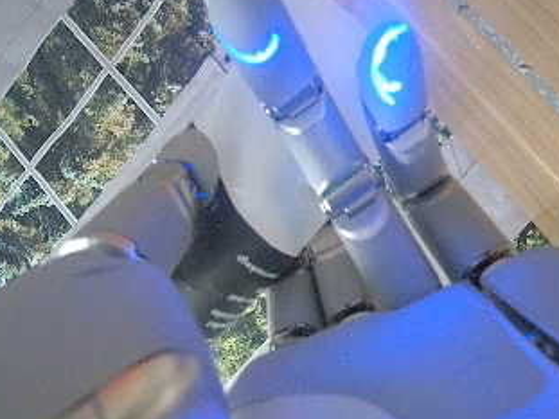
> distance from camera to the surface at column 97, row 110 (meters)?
The camera is 0.420 meters from the surface at column 97, row 110.
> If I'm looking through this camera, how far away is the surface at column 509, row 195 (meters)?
The surface at column 509, row 195 sits about 0.346 meters away.
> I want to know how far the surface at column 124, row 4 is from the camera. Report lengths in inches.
16.2 inches, roughly.
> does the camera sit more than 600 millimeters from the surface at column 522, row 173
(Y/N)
N
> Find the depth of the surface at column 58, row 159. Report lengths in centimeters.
That's 42.9 centimeters.
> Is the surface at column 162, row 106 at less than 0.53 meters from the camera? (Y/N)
Y
